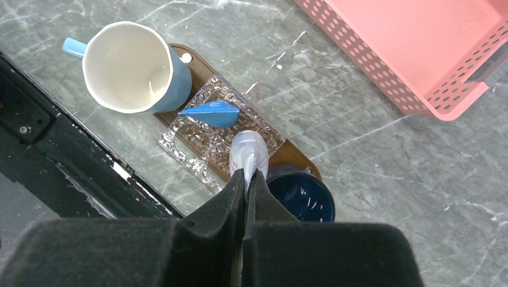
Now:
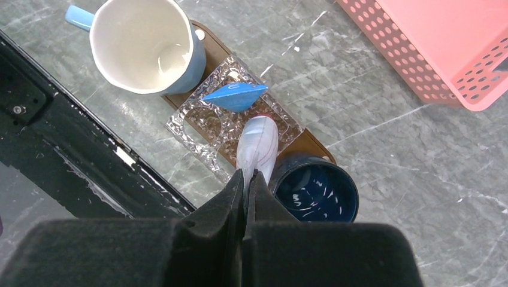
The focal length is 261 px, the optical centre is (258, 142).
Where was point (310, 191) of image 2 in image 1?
[295, 201]
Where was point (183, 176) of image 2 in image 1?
[176, 188]
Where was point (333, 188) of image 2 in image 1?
[316, 199]
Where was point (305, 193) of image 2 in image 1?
[291, 203]
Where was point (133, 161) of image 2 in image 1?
[129, 175]
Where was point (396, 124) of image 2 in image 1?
[379, 135]
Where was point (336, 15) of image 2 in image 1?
[315, 35]
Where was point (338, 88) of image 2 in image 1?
[320, 102]
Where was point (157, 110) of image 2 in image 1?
[150, 127]
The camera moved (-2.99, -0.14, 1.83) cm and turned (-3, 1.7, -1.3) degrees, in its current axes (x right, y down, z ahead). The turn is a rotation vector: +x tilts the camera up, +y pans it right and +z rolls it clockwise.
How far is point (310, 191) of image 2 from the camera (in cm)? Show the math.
Match in image 1: (295, 201)
Lens distortion: small
Without the rotation = (295, 201) rotated by (3, -1.7, 1.3) degrees = (286, 187)
Disparity in x = 286 - 310 = -24 px
Pixels from centre = 286 - 258 = 28 px
Depth = (focal length × move right - pixels from centre × move ahead) / disparity = (261 × (-2.99) - 28 × 1.83) / (-24) = (-780.39 - 51.24) / (-24) = -831.63 / (-24) = 34.7 cm
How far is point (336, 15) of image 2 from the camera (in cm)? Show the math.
Match in image 1: (315, 35)
Lens distortion: small
Without the rotation = (315, 35) rotated by (3, -1.7, 1.3) degrees = (311, 21)
Disparity in x = 311 - 336 = -25 px
Pixels from centre = 311 - 258 = 53 px
Depth = (focal length × move right - pixels from centre × move ahead) / disparity = (261 × (-2.99) - 53 × 1.83) / (-25) = (-780.39 - 96.99) / (-25) = -877.38 / (-25) = 35.1 cm
